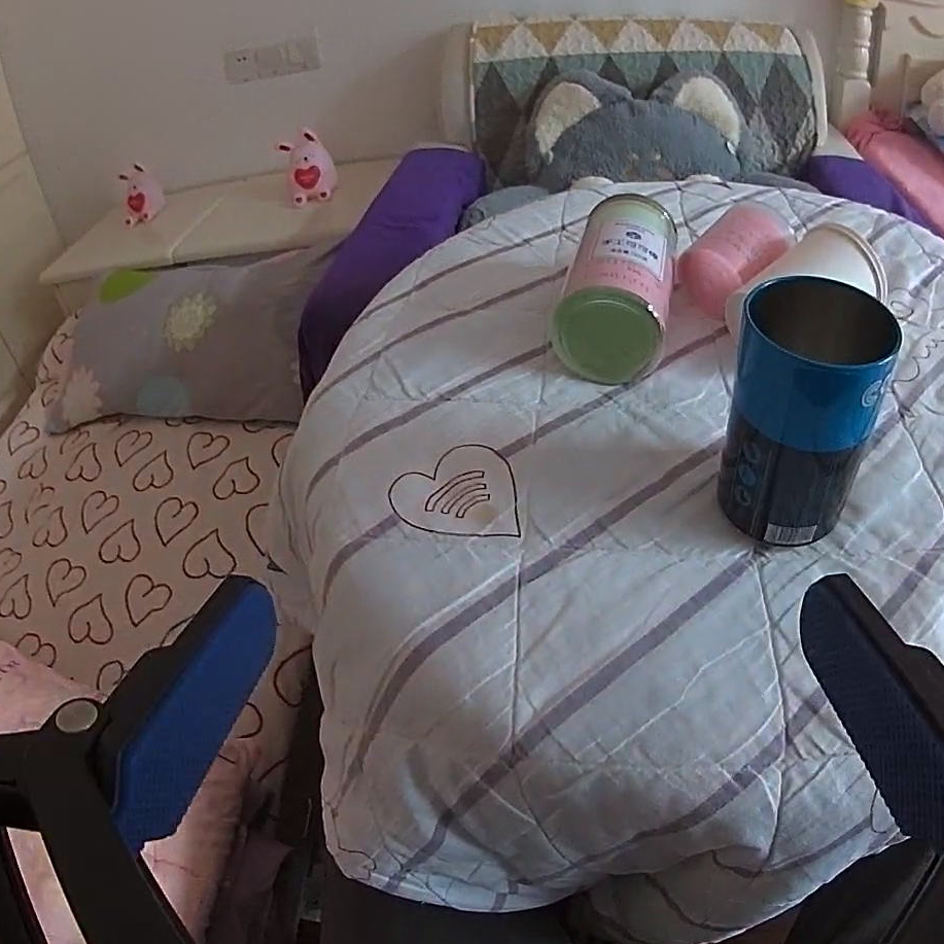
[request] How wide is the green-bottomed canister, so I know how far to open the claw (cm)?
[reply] 5.9 centimetres
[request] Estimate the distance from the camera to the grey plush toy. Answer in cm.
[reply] 99.9 centimetres
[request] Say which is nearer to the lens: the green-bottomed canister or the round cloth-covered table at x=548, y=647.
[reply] the round cloth-covered table
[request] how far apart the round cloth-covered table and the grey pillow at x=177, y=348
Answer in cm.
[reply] 102.6 centimetres
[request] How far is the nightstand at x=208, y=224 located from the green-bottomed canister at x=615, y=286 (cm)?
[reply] 126.9 centimetres
